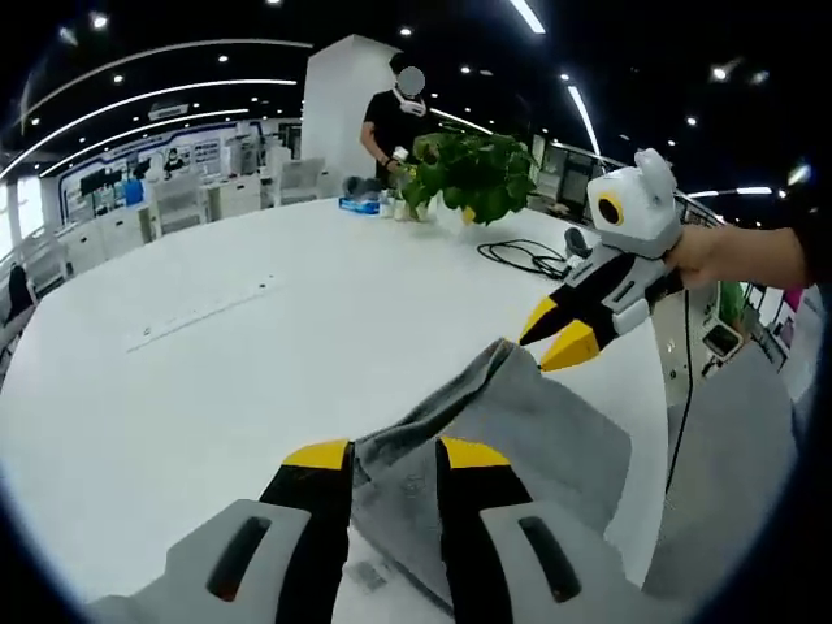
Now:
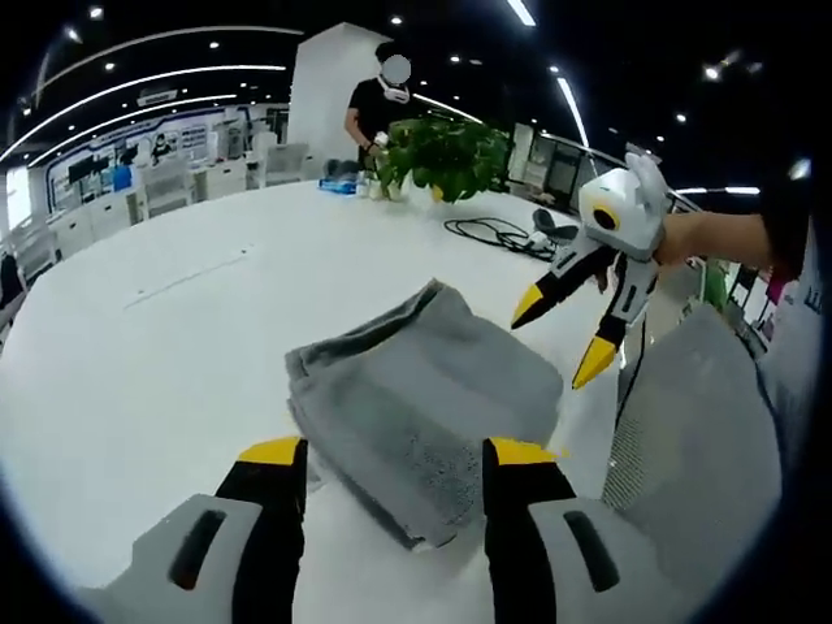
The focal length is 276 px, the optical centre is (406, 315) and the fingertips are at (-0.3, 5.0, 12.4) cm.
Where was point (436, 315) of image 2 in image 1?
[506, 384]
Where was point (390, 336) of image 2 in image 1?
[456, 415]
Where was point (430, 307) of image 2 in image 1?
[500, 374]
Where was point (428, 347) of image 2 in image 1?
[497, 425]
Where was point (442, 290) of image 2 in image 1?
[512, 352]
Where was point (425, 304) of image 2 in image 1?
[494, 372]
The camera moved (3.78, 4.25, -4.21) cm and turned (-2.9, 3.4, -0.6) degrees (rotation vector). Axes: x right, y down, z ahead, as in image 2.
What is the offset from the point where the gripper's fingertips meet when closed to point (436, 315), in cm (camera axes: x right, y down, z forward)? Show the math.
In image 1: (506, 384)
Lens distortion: too large to triangulate
Estimated depth ≈ 25.5 cm
Right of the camera = (x − centre x) × depth / focal length = (436 − 406) × 25.5 / 276 = 2.8 cm
Down from the camera = (y − centre y) × depth / focal length = (315 − 315) × 25.5 / 276 = 0.0 cm
From the fingertips = (right, down, depth) − fingertips = (2.8, 0.0, 25.5) − (-0.3, 5.0, 12.4) = (3.1, -5.0, 13.1) cm
Would the fingertips close on that exact spot? no
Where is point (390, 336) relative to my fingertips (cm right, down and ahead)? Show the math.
In image 1: (456, 415)
Lens distortion: small
Without the rotation = (456, 415) rotated by (2.9, -3.4, 0.6) degrees = (438, 399)
Parallax in y = 399 − 336 = 63 px
Pixels from centre = 399 − 315 = 84 px
Depth = (focal length × move down − pixels from centre × move ahead) / parallax = (276 × 4.25 − 84 × (-4.21)) / 63 = (1173 − (-353.64)) / 63 = 1526.64 / 63 = 24.2 cm
Right of the camera = (x − centre x) × depth / focal length = (390 − 406) × 24.2 / 276 = -1.4 cm
Down from the camera = (y − centre y) × depth / focal length = (336 − 315) × 24.2 / 276 = 1.8 cm
From the fingertips = (right, down, depth) − fingertips = (-1.4, 1.8, 24.2) − (-0.3, 5.0, 12.4) = (-1.1, -3.2, 11.8) cm
Would the fingertips close on that exact spot? no
